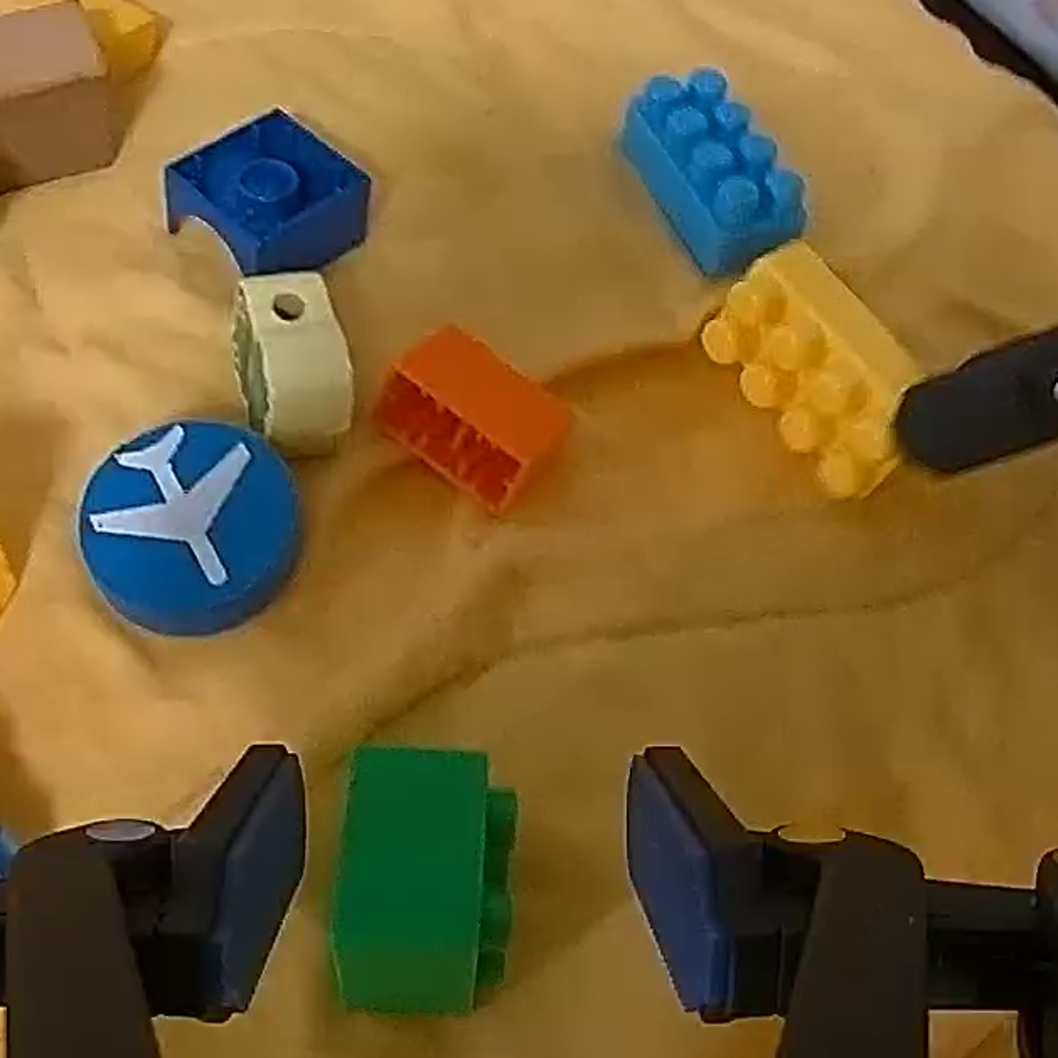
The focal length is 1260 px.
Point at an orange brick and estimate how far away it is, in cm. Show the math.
Location: (470, 418)
Opposite edges: (395, 362), (539, 467)
Size in the image = sqrt((539 - 395)**2 + (467 - 362)**2) = 178 px
Real size ~ 3.2 cm
Depth = focal length * real size / size in the image = 1260 * 3.2 / 178 = 22.7 cm
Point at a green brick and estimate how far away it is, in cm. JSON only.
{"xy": [420, 881], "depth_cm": 15.8}
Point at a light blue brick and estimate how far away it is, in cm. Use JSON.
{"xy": [711, 169], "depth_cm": 26.6}
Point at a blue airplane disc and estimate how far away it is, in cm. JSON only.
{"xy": [189, 528], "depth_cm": 20.7}
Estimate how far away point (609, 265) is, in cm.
27.1
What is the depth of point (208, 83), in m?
0.28
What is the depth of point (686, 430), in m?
0.25
